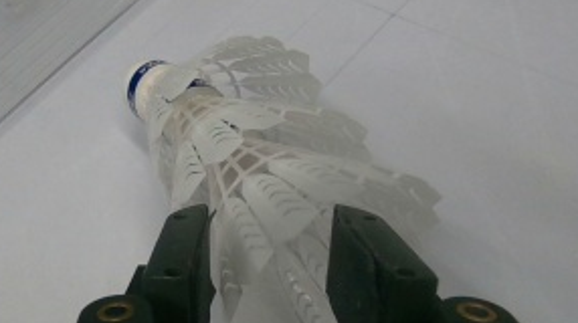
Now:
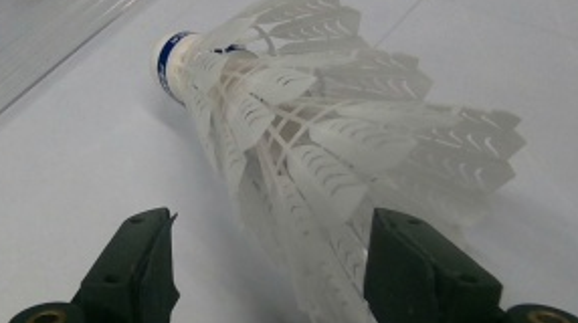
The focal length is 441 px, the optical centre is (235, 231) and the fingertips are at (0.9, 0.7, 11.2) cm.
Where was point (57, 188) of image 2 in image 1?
[40, 208]
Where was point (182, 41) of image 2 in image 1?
[150, 71]
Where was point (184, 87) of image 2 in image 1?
[151, 117]
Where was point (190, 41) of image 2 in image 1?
[157, 73]
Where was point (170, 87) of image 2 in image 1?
[140, 115]
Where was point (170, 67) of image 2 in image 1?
[138, 96]
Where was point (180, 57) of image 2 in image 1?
[147, 88]
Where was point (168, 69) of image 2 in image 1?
[137, 98]
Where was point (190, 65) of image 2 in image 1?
[155, 98]
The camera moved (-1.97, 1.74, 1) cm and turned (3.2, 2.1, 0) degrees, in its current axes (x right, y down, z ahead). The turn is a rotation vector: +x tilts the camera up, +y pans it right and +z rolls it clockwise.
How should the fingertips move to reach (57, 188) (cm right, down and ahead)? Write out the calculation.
In image 1: (40, 208)
Lens distortion: small
Without the rotation = (40, 208) rotated by (-3.2, -2.1, 0) degrees = (21, 232)
Disparity in y = 232 - 188 = 44 px
Pixels from centre = 232 - 231 = 1 px
Depth = (focal length * move down - pixels from centre * move ahead) / disparity = (441 * 1.74 - 1 * 1) / 44 = (767.34 - 1) / 44 = 766.34 / 44 = 17.4 cm
Right of the camera = (x - centre x) * depth / focal length = (57 - 235) * 17.4 / 441 = -7.0 cm
Down from the camera = (y - centre y) * depth / focal length = (188 - 231) * 17.4 / 441 = -1.7 cm
Offset = (right, down, depth) - fingertips = (-7.0, -1.7, 17.4) - (0.9, 0.7, 11.2) = (-7.9, -2.4, 6.2) cm
Between the fingers? no
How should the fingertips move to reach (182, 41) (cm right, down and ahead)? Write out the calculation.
In image 1: (150, 71)
Lens distortion: small
Without the rotation = (150, 71) rotated by (-3.2, -2.1, 0) degrees = (135, 97)
Disparity in y = 97 - 41 = 56 px
Pixels from centre = 97 - 231 = -134 px
Depth = (focal length * move down - pixels from centre * move ahead) / disparity = (441 * 1.74 - (-134) * 1) / 56 = (767.34 - (-134)) / 56 = 901.34 / 56 = 16.1 cm
Right of the camera = (x - centre x) * depth / focal length = (182 - 235) * 16.1 / 441 = -1.9 cm
Down from the camera = (y - centre y) * depth / focal length = (41 - 231) * 16.1 / 441 = -6.9 cm
Offset = (right, down, depth) - fingertips = (-1.9, -6.9, 16.1) - (0.9, 0.7, 11.2) = (-2.8, -7.6, 4.9) cm
Between the fingers? no
